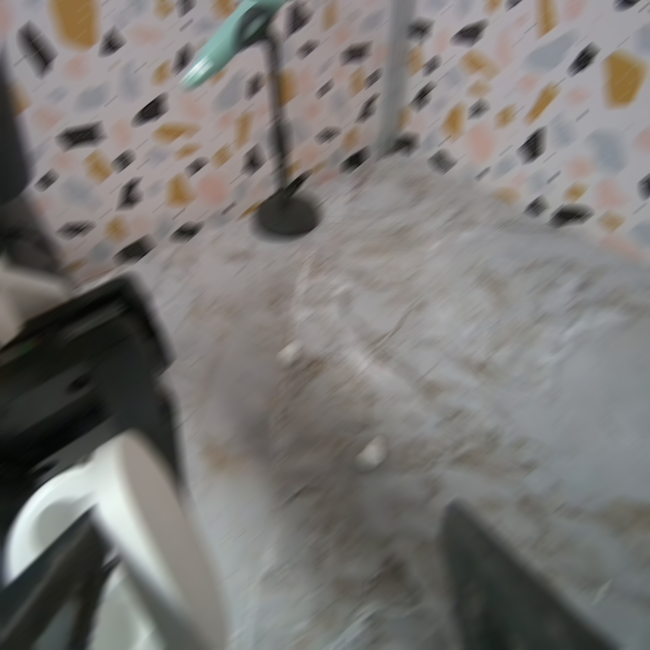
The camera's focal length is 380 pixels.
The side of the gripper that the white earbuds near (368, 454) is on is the right.
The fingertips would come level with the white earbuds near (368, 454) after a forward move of 0.200 m.
